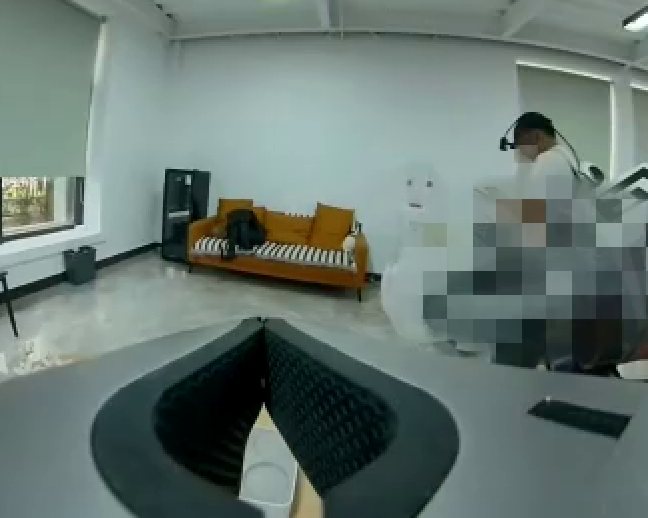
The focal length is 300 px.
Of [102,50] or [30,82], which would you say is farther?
[102,50]

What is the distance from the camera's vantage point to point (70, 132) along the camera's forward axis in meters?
1.97

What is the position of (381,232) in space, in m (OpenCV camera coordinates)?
(0.628, -0.278, 3.326)

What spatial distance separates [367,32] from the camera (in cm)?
276.7

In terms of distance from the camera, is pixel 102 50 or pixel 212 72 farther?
pixel 212 72

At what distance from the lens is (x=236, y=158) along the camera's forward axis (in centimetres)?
323.3

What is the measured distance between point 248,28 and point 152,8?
116.0 centimetres

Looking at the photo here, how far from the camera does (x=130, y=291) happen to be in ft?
7.71

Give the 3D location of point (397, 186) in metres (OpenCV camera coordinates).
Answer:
(0.804, -0.748, 3.190)

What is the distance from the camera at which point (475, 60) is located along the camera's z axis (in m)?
2.80

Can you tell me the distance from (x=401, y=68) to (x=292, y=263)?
238.4 centimetres

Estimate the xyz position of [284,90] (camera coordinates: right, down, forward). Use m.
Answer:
(-0.396, -1.871, 2.992)

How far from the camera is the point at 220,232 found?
121.28 inches

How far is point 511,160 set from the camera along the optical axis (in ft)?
10.01

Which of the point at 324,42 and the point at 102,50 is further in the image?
the point at 324,42

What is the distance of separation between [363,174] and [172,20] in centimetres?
304.0

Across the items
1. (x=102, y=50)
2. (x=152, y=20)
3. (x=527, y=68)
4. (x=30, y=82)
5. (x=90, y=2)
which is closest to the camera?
(x=30, y=82)

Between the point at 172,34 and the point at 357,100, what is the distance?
97.34 inches

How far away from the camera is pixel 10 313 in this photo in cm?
131.1

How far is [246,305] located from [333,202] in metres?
1.48

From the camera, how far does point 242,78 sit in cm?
297.5

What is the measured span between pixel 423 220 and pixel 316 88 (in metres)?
1.83

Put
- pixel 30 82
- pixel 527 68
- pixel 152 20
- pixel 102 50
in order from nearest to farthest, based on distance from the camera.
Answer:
pixel 30 82 < pixel 102 50 < pixel 152 20 < pixel 527 68
